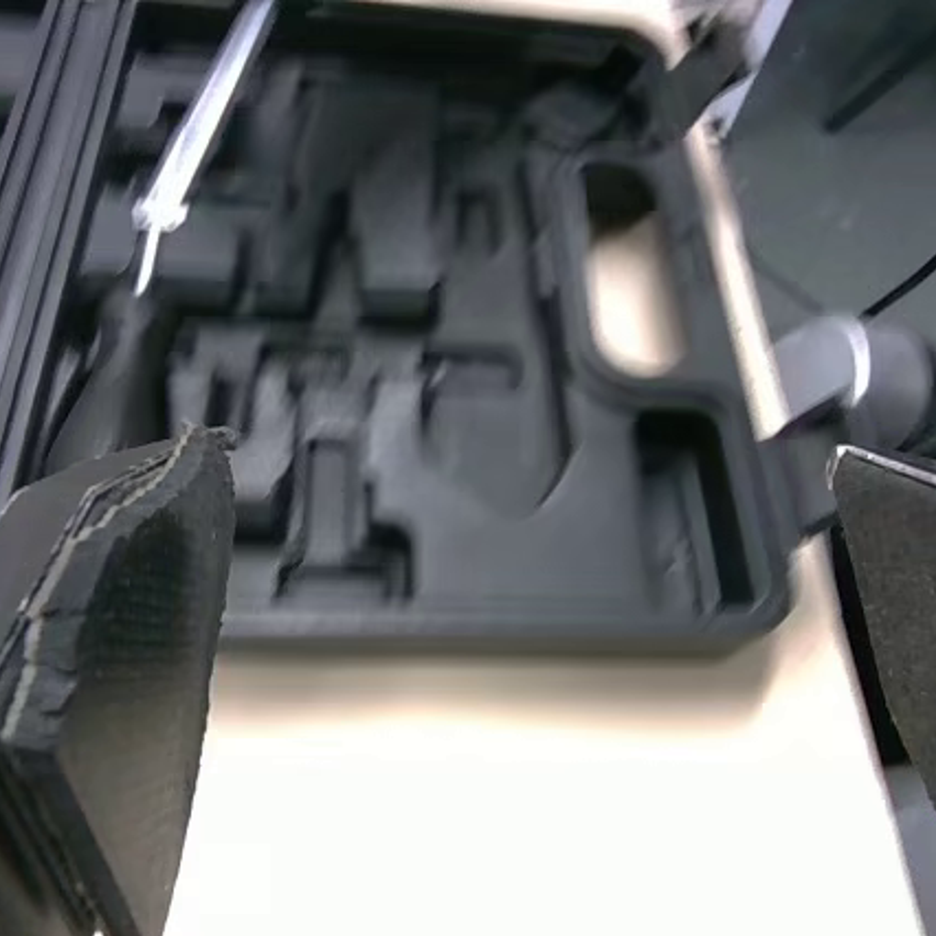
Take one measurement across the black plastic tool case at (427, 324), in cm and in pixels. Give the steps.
True size ≈ 15.8 cm
Endpoints: (180, 321), (725, 328)
Size in pixels = √((725 - 180)² + (328 - 321)²) = 545 px
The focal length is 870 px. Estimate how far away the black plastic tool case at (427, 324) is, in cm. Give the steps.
Depth = focal length · true size / size in pixels = 870 · 15.8 / 545 = 25.2 cm
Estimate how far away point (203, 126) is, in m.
0.258
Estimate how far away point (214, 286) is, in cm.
25.0
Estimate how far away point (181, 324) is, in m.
0.240
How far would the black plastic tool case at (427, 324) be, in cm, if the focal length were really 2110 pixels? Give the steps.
Depth = focal length · true size / size in pixels = 2110 · 15.8 / 545 = 61.2 cm
